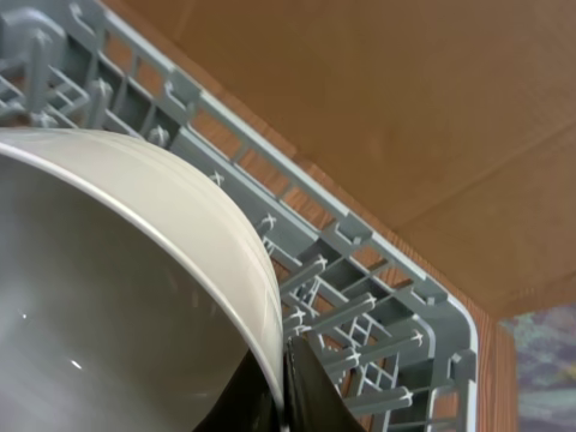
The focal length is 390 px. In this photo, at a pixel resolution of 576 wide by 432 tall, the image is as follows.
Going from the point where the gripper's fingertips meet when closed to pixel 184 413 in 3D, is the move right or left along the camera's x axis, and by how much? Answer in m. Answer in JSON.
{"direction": "left", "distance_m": 0.033}

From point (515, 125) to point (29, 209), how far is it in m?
0.42

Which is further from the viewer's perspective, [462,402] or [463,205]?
[463,205]

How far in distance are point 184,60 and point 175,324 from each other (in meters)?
0.42

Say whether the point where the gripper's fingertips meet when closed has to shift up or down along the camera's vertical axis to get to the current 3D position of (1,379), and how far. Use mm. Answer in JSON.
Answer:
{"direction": "down", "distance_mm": 18}

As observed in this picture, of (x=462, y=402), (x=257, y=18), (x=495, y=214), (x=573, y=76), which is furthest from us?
(x=495, y=214)

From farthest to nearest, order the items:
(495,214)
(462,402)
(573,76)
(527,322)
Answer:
(527,322)
(495,214)
(573,76)
(462,402)

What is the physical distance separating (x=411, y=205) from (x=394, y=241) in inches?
2.25

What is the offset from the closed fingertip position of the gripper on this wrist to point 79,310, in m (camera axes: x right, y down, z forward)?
(-0.070, -0.002, 0.038)

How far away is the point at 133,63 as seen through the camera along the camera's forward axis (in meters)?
0.32

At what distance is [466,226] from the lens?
482 millimetres

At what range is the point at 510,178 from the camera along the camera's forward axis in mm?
425

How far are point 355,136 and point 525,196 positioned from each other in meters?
0.20

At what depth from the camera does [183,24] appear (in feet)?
1.50

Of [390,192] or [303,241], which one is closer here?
[303,241]

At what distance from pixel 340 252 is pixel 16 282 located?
0.28 metres

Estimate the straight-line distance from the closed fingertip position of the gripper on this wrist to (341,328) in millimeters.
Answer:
308

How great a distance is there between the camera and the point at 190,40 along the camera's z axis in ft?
1.53

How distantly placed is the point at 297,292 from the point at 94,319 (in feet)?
0.82

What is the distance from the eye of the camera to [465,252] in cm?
50.7

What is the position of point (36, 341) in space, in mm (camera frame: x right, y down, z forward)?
(-85, 42, 129)

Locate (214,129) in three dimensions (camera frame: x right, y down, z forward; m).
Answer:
(-0.063, -0.074, 0.330)

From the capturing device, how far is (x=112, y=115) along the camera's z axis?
35.1cm

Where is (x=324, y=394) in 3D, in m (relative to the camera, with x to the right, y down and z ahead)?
(0.006, 0.030, 0.065)

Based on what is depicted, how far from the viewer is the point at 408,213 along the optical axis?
1.640ft

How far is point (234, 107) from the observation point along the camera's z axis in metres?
0.48

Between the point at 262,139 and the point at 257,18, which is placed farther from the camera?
the point at 257,18
